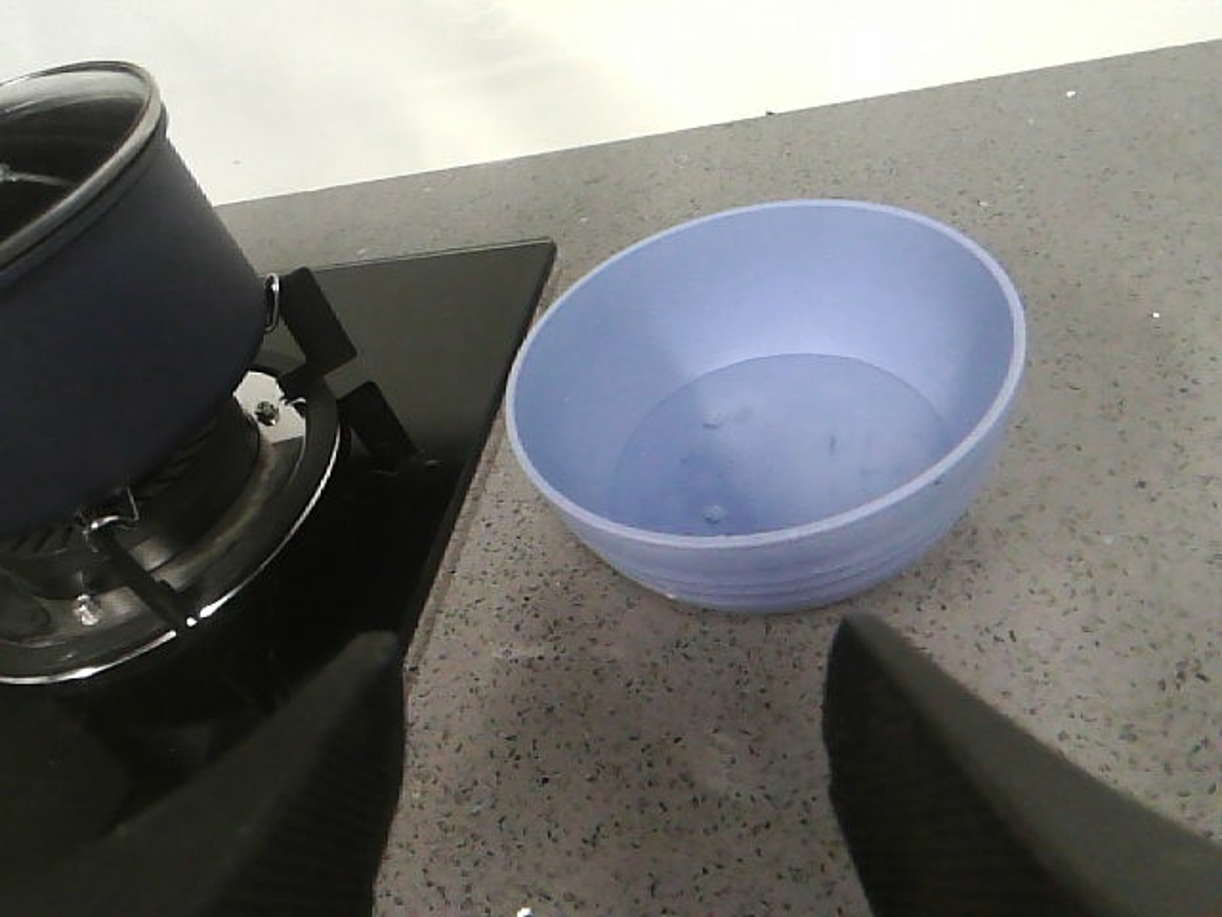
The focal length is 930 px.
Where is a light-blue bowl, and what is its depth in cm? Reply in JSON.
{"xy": [760, 405], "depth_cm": 33.5}
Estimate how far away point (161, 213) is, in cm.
29.8
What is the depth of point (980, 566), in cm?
28.1
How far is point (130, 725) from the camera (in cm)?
32.1
